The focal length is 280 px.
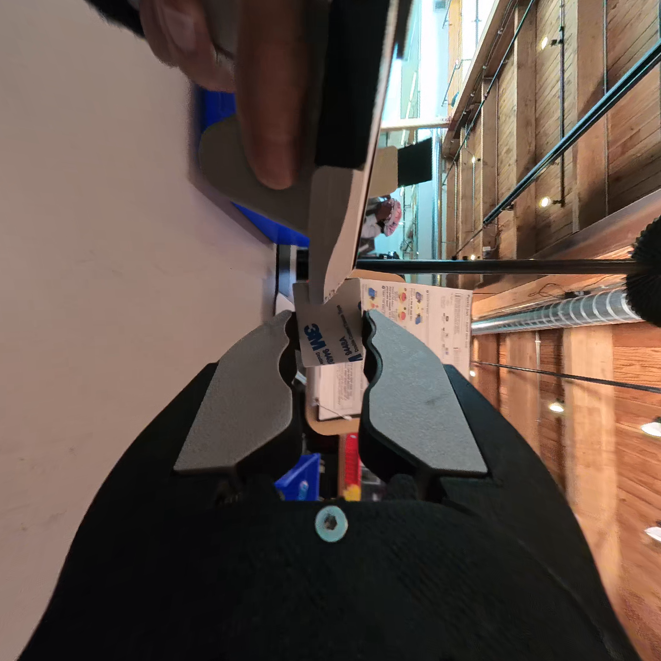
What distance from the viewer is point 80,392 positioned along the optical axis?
7.46 inches

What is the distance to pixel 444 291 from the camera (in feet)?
2.232

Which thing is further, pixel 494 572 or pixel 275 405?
pixel 275 405

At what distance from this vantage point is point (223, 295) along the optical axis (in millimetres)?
381

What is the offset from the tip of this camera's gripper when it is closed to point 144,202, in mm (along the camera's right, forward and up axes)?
(-162, 97, 103)

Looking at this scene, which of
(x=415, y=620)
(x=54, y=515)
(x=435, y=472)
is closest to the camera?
(x=415, y=620)

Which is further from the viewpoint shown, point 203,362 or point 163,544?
point 203,362

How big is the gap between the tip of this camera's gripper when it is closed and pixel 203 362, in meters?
0.249

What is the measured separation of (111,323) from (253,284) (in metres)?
0.282

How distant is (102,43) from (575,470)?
418.0cm

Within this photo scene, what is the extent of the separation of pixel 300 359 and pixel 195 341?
0.348 m

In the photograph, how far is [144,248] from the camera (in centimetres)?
24.2

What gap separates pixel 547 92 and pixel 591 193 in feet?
7.398

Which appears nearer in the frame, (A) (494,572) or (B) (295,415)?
(A) (494,572)

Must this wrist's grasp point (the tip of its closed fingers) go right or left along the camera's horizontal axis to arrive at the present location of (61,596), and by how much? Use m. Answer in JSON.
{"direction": "left", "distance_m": 0.043}

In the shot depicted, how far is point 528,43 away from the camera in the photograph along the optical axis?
435.2 cm

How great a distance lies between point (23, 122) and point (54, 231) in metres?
0.057

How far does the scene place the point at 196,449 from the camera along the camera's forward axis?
6.6 cm

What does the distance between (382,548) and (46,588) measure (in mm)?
252

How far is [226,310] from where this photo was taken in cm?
39.1

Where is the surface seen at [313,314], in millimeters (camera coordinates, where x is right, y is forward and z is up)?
(-8, 128, 7)

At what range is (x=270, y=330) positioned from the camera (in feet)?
0.363

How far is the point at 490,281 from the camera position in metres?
4.541

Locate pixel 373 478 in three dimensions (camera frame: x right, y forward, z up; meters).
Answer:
(0.596, 3.855, -2.055)

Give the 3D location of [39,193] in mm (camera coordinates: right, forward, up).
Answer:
(-171, 163, 80)

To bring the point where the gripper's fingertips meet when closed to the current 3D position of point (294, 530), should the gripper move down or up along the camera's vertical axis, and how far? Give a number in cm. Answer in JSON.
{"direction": "down", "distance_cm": 4.3}

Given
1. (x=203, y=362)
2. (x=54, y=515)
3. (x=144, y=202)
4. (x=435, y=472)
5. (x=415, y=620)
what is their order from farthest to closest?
(x=203, y=362), (x=144, y=202), (x=54, y=515), (x=435, y=472), (x=415, y=620)
